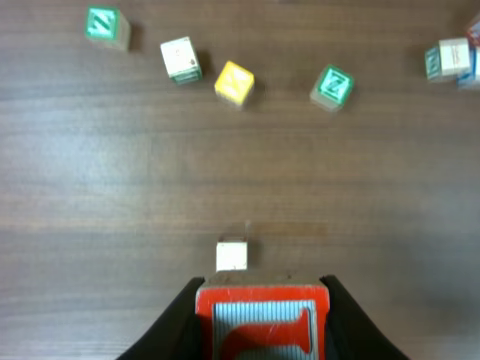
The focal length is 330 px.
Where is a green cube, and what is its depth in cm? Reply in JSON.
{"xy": [334, 85], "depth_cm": 32.2}
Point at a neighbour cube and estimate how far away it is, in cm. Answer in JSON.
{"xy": [178, 51], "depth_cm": 31.2}
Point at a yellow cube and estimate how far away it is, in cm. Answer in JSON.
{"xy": [236, 80], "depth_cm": 31.4}
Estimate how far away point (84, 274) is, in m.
0.340
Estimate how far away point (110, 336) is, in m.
0.343
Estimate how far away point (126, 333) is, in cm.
34.3
